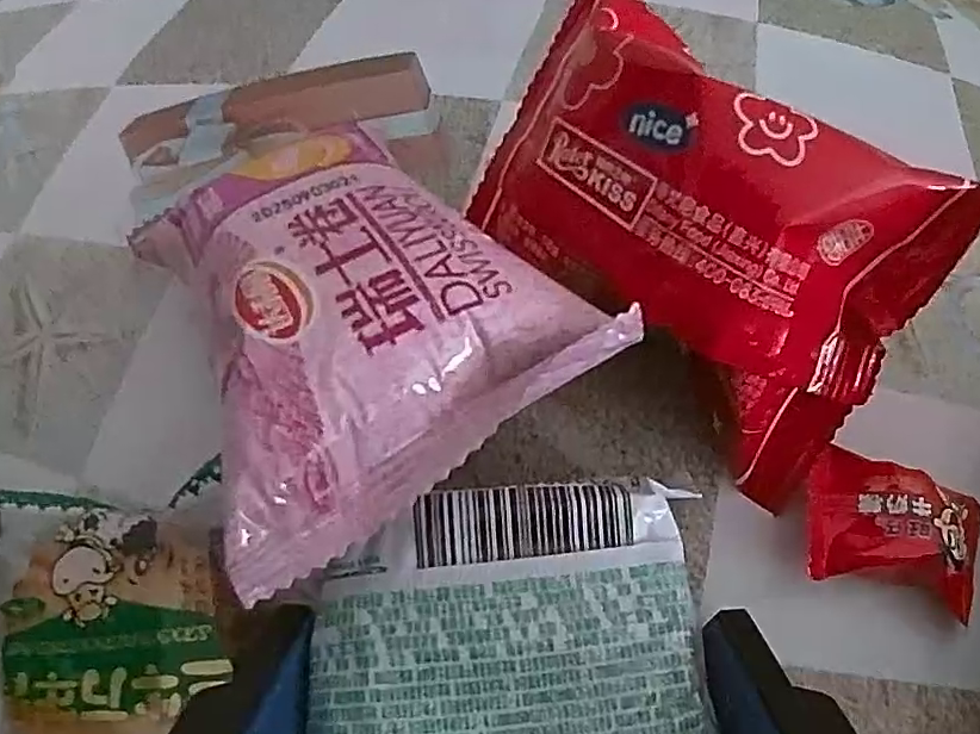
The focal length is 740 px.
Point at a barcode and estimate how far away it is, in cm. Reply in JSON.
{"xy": [527, 527], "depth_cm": 11.0}
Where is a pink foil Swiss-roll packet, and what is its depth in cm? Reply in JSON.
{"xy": [372, 325], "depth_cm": 9.8}
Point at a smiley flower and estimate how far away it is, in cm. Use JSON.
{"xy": [731, 229], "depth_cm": 10.0}
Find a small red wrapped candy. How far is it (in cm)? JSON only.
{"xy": [892, 526], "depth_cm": 11.9}
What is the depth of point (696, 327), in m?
0.108
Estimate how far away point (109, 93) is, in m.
0.201
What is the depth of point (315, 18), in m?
0.207
